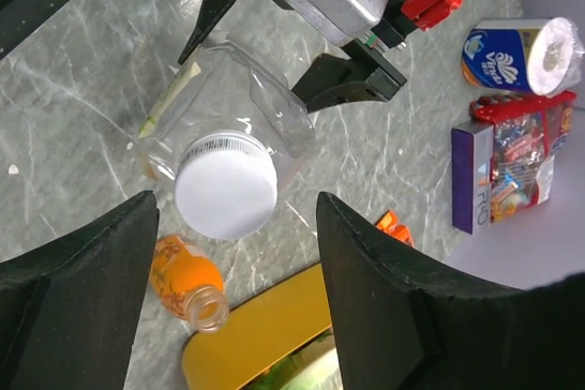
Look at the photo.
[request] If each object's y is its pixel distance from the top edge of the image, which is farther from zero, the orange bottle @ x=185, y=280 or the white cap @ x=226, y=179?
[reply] the orange bottle
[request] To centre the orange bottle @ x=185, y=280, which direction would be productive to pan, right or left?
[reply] left
